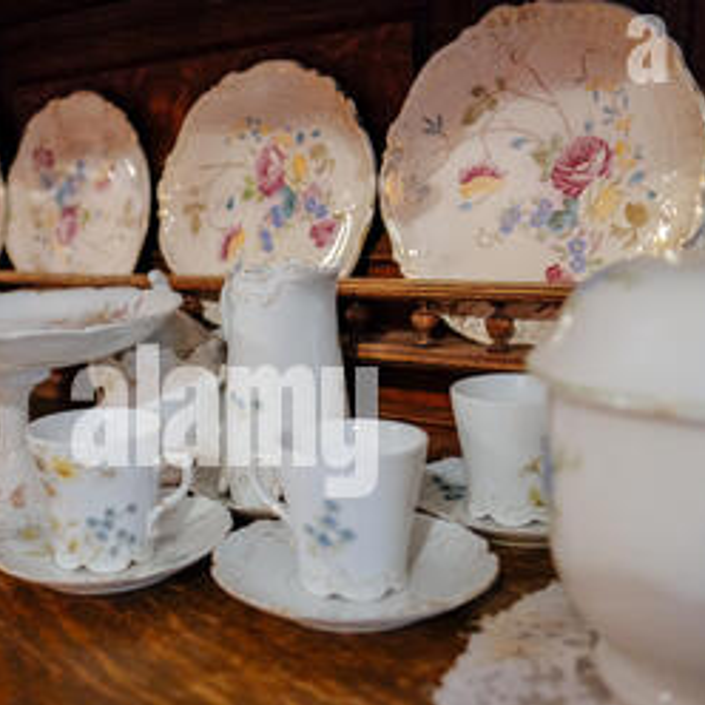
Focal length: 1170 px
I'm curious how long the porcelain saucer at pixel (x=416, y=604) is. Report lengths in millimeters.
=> 141
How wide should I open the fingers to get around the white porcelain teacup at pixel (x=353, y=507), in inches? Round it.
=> 3
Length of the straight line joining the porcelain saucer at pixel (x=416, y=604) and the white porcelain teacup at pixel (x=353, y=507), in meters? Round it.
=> 0.05
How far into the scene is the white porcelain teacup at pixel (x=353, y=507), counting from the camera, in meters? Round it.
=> 0.55
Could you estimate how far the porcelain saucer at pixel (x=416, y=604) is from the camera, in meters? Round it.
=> 0.55
